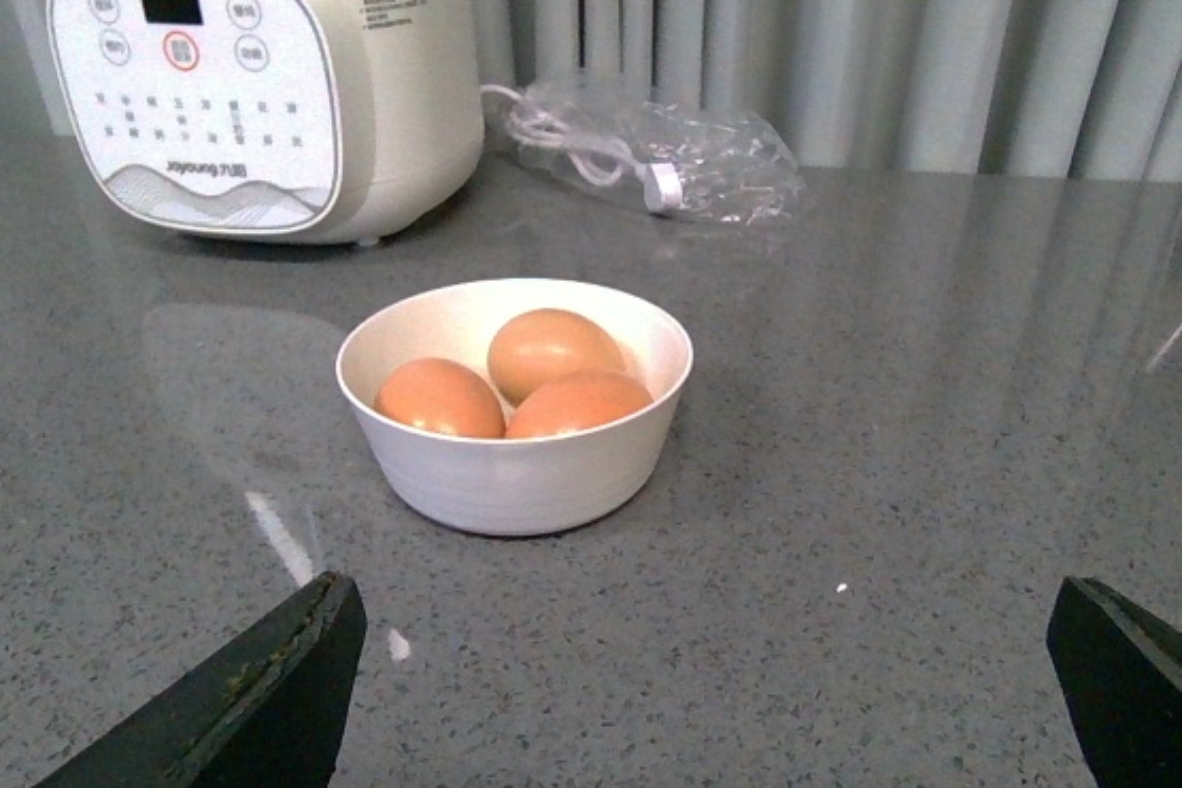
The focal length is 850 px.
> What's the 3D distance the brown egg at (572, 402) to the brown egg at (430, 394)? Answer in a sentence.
Taking depth into account, the brown egg at (572, 402) and the brown egg at (430, 394) are 0.046 meters apart.
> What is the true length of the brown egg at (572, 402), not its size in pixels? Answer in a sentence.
In real life, the brown egg at (572, 402) is about 0.044 meters long.
